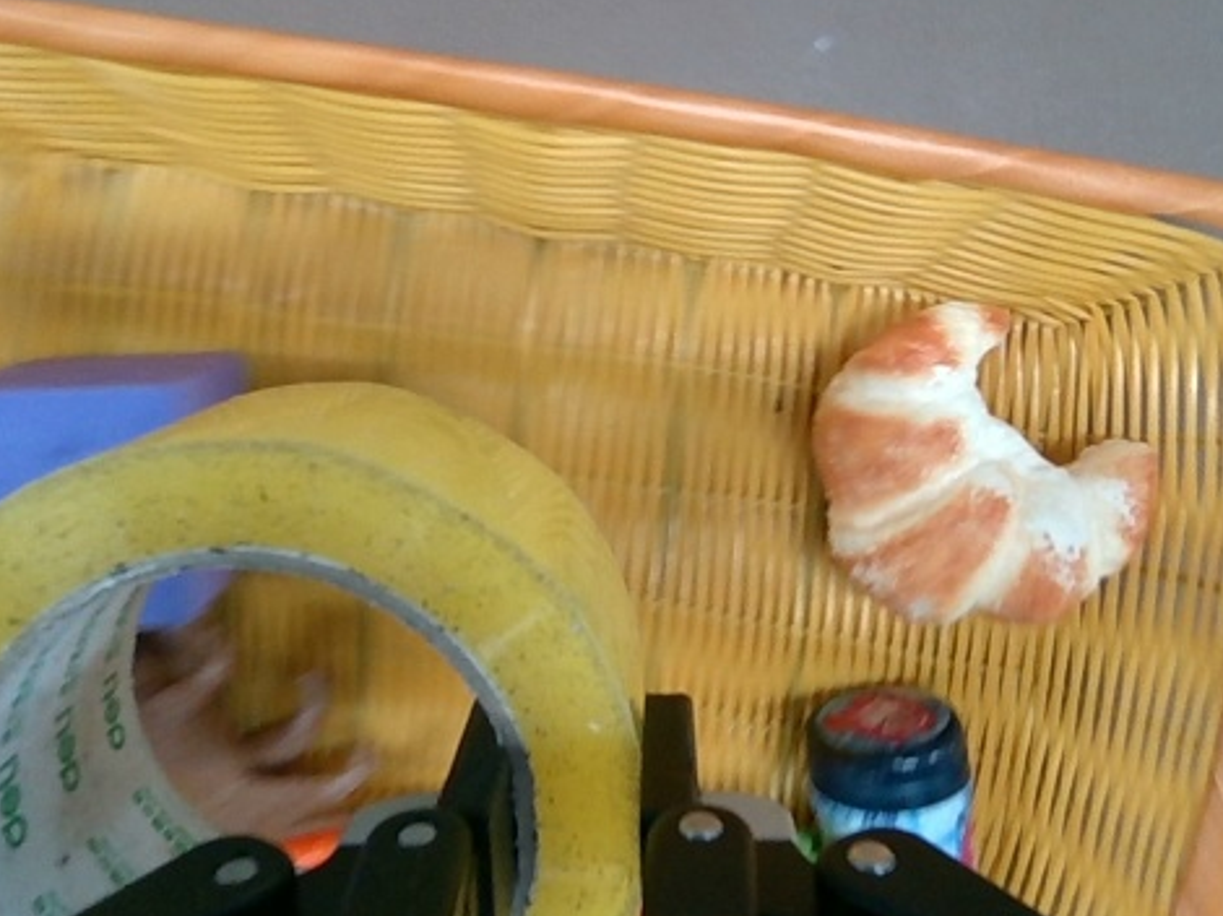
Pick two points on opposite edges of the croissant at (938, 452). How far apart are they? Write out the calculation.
Actual size: about 9.1 cm
Opposite edges: (847, 366), (1089, 595)
Size in pixels = sqrt((1089 - 847)^2 + (595 - 366)^2) = 333 px
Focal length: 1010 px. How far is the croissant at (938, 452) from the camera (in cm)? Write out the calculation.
Distance from the camera = focal length * actual size / size in pixels = 1010 * 9.1 / 333 = 27.6 cm
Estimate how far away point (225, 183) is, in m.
0.288
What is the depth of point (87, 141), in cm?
27.0
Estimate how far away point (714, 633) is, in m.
0.321
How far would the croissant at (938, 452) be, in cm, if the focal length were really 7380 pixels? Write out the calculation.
Distance from the camera = focal length * actual size / size in pixels = 7380 * 9.1 / 333 = 201.7 cm
